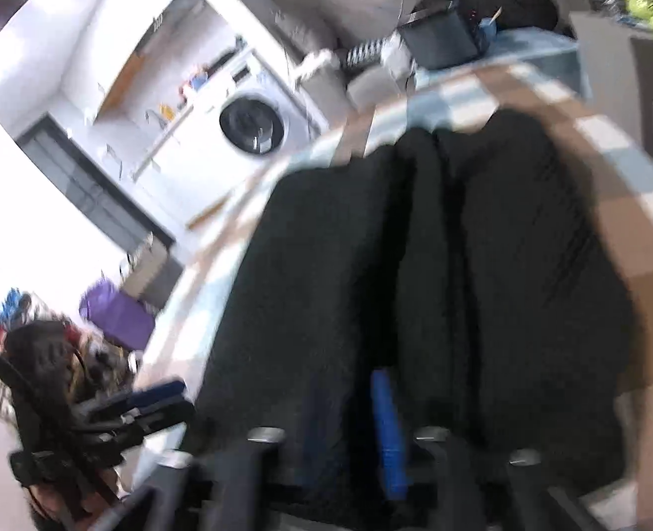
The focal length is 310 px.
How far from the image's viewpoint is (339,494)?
10.0 cm

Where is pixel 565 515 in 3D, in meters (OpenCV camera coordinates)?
(0.052, 0.053, 0.033)

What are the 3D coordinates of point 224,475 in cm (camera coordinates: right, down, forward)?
(-2.7, 5.2, 6.0)

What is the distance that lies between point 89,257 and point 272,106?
70.68 inches

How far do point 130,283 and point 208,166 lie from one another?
4.825 ft

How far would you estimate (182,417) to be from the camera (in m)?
0.21

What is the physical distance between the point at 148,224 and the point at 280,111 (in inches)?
77.49

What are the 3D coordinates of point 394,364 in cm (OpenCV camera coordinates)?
(3.5, 5.1, 14.9)

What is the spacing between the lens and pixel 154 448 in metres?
0.26

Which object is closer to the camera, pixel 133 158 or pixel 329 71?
pixel 329 71

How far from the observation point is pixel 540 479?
4.7 cm

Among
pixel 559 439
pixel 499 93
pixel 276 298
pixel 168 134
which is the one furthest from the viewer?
pixel 168 134

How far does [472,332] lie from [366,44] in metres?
2.23

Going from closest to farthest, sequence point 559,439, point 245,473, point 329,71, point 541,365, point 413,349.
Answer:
point 245,473
point 559,439
point 541,365
point 413,349
point 329,71

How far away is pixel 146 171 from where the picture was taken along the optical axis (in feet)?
9.16

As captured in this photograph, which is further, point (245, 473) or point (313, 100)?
point (313, 100)

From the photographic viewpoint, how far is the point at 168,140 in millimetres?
2504

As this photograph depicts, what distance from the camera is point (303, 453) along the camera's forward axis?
0.07m

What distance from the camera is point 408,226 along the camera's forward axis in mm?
209

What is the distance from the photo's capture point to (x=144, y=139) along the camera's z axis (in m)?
2.93

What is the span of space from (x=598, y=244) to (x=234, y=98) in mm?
2496

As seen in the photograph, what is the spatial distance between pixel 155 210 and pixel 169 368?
3309mm

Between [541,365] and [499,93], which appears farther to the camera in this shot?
[499,93]
